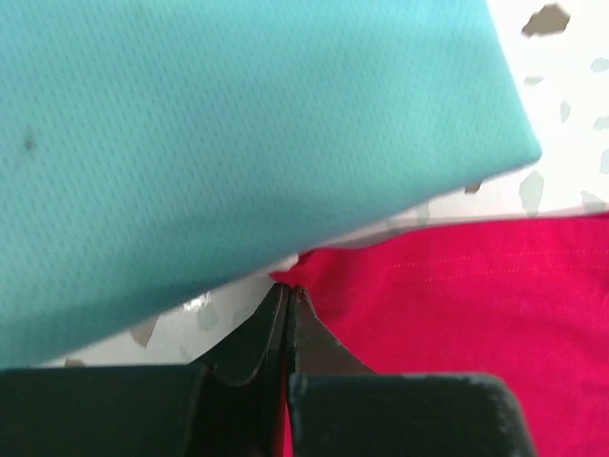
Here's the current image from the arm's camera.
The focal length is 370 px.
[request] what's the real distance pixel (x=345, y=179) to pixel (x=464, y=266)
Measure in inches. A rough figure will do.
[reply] 5 inches.
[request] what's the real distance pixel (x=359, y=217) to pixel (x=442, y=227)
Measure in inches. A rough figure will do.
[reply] 4 inches.
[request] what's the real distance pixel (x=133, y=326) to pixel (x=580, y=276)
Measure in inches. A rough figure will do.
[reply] 7 inches.
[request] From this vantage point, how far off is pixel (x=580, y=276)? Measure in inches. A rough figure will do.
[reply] 6 inches.
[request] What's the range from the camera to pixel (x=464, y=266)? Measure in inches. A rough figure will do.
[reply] 6 inches.
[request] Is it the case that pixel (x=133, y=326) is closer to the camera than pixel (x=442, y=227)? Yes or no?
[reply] Yes.
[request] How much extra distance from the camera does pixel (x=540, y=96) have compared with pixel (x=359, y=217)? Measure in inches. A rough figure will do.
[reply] 3 inches.
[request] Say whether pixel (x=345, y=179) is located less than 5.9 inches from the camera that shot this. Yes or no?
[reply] Yes.
